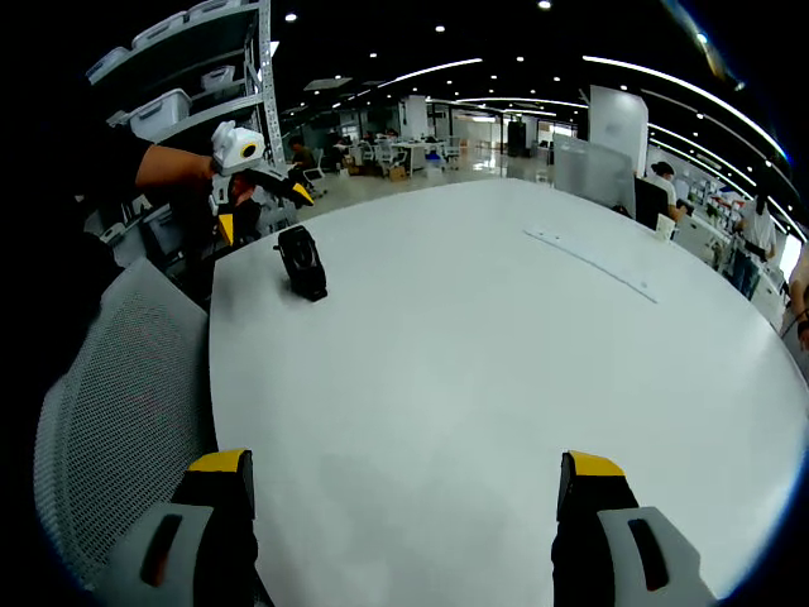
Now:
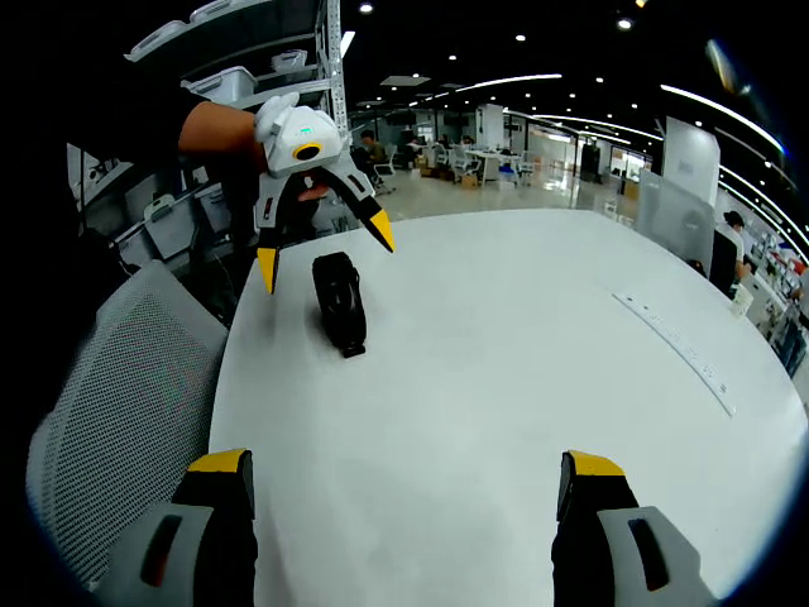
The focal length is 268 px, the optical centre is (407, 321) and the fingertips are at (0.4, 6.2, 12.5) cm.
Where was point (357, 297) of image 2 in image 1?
[316, 256]
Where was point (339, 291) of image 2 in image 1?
[303, 249]
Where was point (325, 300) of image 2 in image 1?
[291, 258]
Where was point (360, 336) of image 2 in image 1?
[322, 285]
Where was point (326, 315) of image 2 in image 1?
[293, 272]
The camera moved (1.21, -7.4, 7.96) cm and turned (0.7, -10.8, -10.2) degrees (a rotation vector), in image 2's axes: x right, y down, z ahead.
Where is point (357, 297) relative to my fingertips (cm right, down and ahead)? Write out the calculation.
Match in image 1: (316, 256)
Lens distortion: too large to triangulate
Depth by eye ≈ 27.5 cm
Right of the camera = (x - centre x) × depth / focal length = (357 - 407) × 27.5 / 268 = -5.1 cm
Down from the camera = (y - centre y) × depth / focal length = (297 - 321) × 27.5 / 268 = -2.5 cm
Offset = (right, down, depth) - fingertips = (-5.1, -2.5, 27.5) - (0.4, 6.2, 12.5) = (-5.5, -8.7, 15.0) cm
If I closed now, would that point be between the fingertips? no
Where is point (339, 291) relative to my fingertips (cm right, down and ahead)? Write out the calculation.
Match in image 1: (303, 249)
Lens distortion: too large to triangulate
Depth by eye ≈ 26.4 cm
Right of the camera ≈ -6.9 cm
Down from the camera ≈ -3.1 cm
Offset = (right, down, depth) - fingertips = (-6.9, -3.1, 26.4) - (0.4, 6.2, 12.5) = (-7.3, -9.3, 13.9) cm
If I closed now, would that point be between the fingertips? no
